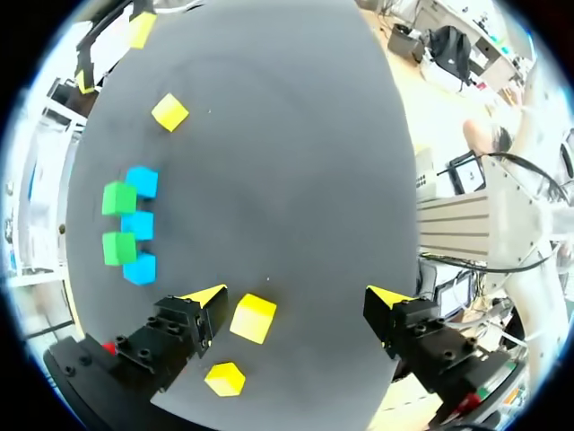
**Question:** Please give distance of the spot at <232, 76> from the yellow cube at <253, 318>. [centimetres]
**Answer:** Approx. 26.8 cm

**Question:** How far is the yellow cube at <253, 318> from me, looking through this camera in centimetres?
**Answer:** Approx. 13.4 cm

**Question:** Camera distance of the spot at <361, 365> in centimetres?
**Answer:** Approx. 15.6 cm

**Question:** delta depth the spot at <431, 149> vs the spot at <302, 280> in centimetres?
**Answer:** Approx. 45.3 cm

**Question:** Could you estimate how far the spot at <176, 162> is from the camera in centimetres?
**Answer:** Approx. 17.5 cm

**Question:** The spot at <267, 68> is how far from the camera in centimetres?
**Answer:** Approx. 17.9 cm

**Question:** How far does the camera sit from the spot at <232, 76> in centimetres?
**Answer:** Approx. 18.0 cm

